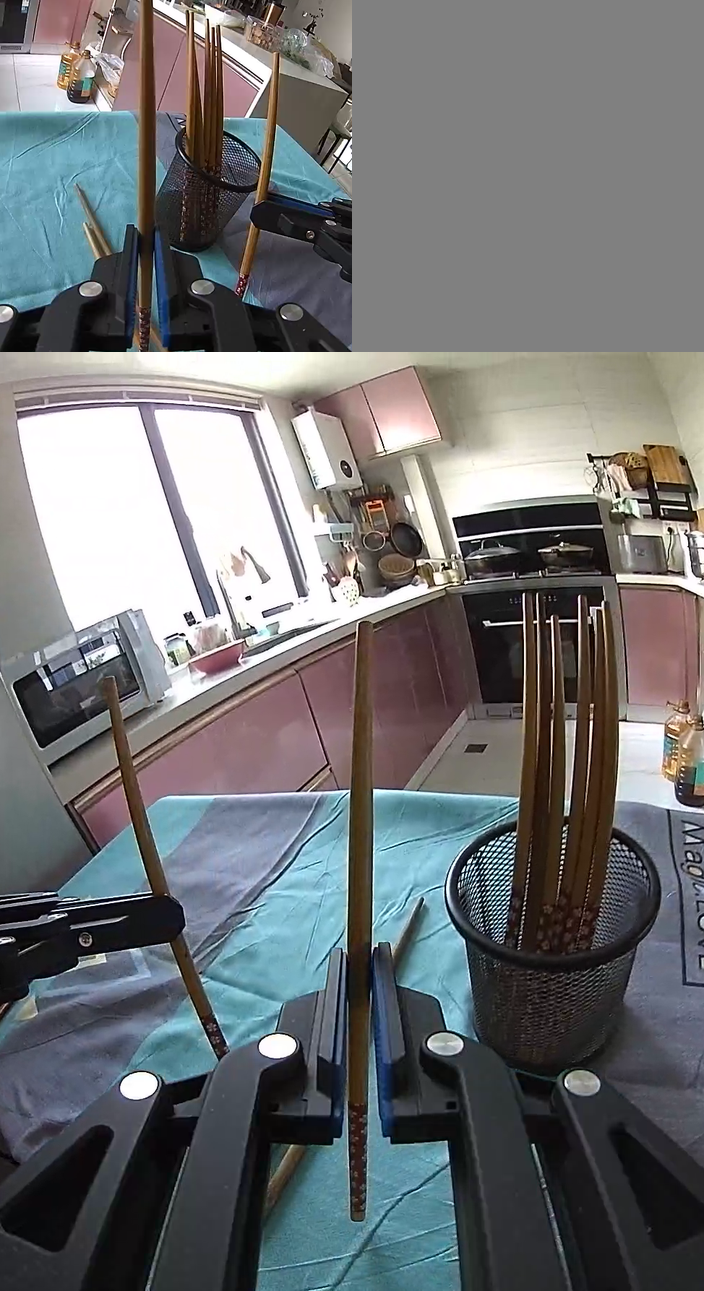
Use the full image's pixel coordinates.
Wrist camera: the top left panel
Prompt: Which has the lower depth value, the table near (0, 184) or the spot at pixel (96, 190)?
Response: table near (0, 184)

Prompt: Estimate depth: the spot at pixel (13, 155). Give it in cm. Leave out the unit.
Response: 28.0

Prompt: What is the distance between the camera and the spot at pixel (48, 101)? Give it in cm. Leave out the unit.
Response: 161.4

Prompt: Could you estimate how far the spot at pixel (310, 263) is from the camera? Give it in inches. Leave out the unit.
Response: 13.1

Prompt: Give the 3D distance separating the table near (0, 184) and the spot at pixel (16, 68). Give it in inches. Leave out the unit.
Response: 78.1

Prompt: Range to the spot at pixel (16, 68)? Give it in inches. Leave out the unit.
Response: 69.9

